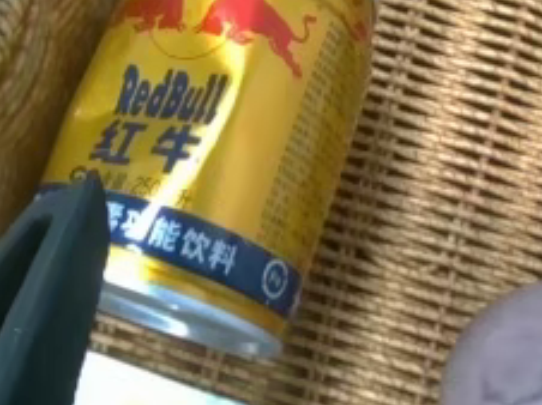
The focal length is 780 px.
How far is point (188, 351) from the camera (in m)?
0.21
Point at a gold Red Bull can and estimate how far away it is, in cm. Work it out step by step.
Position in the image: (214, 113)
Endpoints: (87, 75), (342, 166)
Apparent size = sqrt((342 - 87)**2 + (166 - 75)**2) = 271 px
Actual size ~ 6.1 cm
Depth = focal length * actual size / apparent size = 780 * 6.1 / 271 = 17.6 cm
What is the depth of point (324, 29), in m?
0.17
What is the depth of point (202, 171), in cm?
15.7
